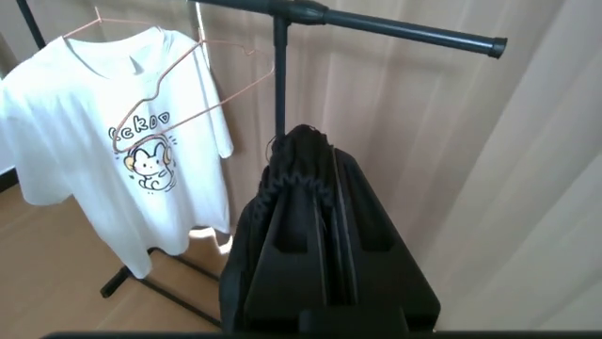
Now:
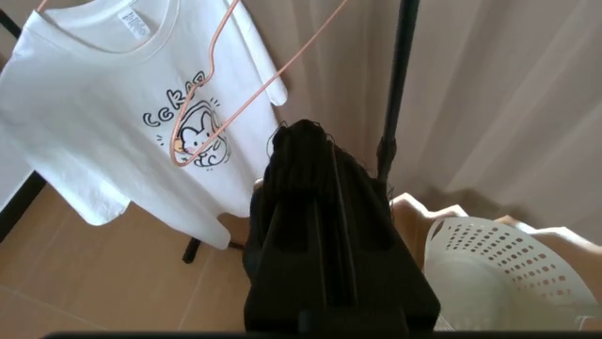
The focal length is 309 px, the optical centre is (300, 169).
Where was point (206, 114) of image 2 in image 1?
[161, 145]
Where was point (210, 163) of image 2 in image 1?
[152, 187]
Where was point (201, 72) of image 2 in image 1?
[167, 113]
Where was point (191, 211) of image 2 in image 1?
[121, 224]
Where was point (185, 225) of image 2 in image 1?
[113, 237]
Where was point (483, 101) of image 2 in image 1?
[381, 189]
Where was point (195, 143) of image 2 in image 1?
[144, 165]
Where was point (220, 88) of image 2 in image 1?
[180, 131]
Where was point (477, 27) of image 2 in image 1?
[374, 131]
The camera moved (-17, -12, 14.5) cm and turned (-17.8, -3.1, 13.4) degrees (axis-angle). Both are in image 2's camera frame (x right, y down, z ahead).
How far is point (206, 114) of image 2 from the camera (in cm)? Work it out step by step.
Match in image 1: (161, 145)
Lens distortion: small
Without the rotation = (161, 145) rotated by (17.8, 3.1, -13.4) degrees = (160, 79)
Parallax in x = 160 − 206 = -46 px
Pixels from centre = 160 − 300 = -140 px
Depth = (focal length × move right − pixels from centre × move ahead) ÷ parallax = (309 × (-17) − (-140) × 14.5) ÷ (-46) = (-5253 − (-2030)) ÷ (-46) = -3223 ÷ (-46) = 70.1 cm
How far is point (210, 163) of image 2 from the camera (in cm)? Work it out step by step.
Match in image 1: (152, 187)
Lens distortion: small
Without the rotation = (152, 187) rotated by (17.8, 3.1, -13.4) degrees = (167, 123)
Parallax in x = 167 − 210 = -43 px
Pixels from centre = 167 − 300 = -133 px
Depth = (focal length × move right − pixels from centre × move ahead) ÷ parallax = (309 × (-17) − (-133) × 14.5) ÷ (-43) = (-5253 − (-1928.5)) ÷ (-43) = -3324.5 ÷ (-43) = 77.3 cm
